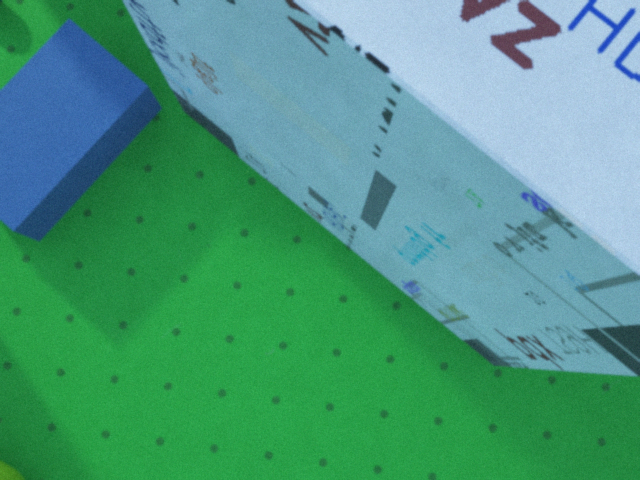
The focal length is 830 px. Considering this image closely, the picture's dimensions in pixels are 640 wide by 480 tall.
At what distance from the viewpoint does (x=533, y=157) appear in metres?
0.132

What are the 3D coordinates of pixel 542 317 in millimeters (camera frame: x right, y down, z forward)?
(54, 19, 202)

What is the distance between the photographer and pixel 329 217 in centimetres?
31.1

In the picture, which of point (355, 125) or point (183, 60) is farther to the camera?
point (183, 60)

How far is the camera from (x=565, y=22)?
0.135m

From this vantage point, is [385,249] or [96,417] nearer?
[385,249]

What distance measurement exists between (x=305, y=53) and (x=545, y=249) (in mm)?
58

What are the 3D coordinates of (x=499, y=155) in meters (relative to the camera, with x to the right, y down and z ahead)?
(0.029, -0.013, 0.132)

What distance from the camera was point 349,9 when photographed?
13.5cm

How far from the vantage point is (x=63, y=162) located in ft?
1.040

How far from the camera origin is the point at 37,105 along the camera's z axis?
1.050 feet

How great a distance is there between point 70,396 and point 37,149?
0.326ft

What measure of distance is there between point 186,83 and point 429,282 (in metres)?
0.106

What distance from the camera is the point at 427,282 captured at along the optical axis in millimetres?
279

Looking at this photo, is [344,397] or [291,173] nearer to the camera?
[291,173]

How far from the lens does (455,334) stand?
338 millimetres

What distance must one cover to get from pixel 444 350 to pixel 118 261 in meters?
0.138
